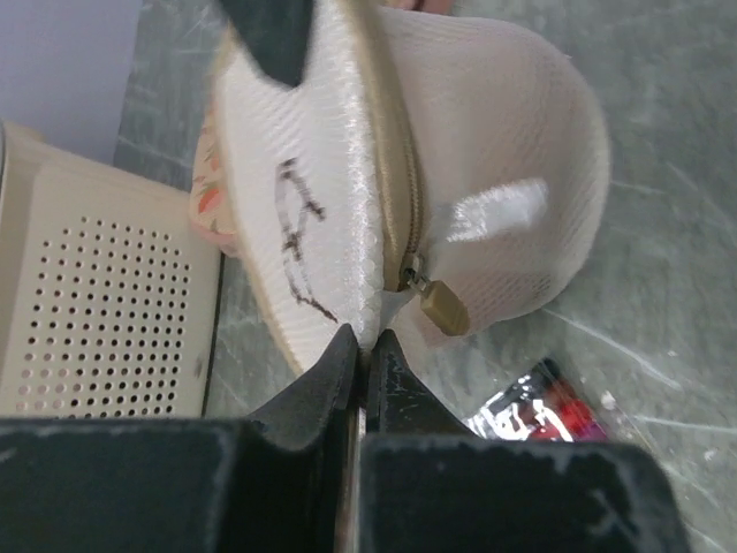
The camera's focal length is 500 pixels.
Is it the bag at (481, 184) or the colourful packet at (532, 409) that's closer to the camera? Pretty sure it's the bag.
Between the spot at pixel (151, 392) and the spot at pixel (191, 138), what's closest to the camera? That's the spot at pixel (151, 392).
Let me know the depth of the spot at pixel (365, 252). I'd say 0.116 m.
